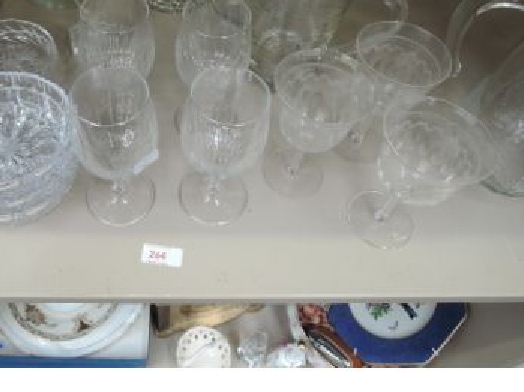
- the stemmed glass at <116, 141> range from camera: 585 mm
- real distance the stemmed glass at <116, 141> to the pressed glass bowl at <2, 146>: 118 mm
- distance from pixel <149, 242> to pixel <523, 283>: 295 mm
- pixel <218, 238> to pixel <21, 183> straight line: 164 mm
